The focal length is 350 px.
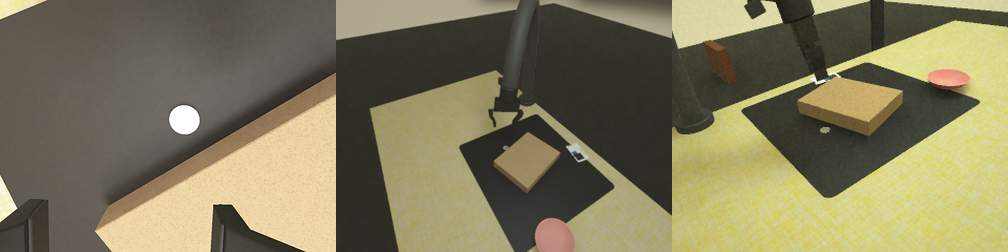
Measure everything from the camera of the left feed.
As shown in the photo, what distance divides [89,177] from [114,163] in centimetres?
2.6

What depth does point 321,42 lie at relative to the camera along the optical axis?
0.232 m

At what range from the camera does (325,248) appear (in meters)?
0.239

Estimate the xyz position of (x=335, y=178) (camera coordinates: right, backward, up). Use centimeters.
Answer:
(10.5, -22.3, -3.3)

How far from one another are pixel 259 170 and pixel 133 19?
0.132 metres

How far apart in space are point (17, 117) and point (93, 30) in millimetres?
95

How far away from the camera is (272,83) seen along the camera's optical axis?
0.245 m

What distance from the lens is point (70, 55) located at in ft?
0.847

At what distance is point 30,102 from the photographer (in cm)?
27.5

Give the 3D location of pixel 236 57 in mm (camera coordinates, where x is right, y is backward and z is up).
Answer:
(47, -242, 47)

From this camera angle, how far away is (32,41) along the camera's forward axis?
258 mm

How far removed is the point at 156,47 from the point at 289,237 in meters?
0.159

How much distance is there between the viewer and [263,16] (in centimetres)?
23.2

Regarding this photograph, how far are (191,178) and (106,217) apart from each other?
0.083 meters

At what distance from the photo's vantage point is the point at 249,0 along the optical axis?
230 mm

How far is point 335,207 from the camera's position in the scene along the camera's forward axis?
0.229 metres

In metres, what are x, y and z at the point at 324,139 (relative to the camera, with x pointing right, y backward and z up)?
(0.095, -0.216, -0.008)
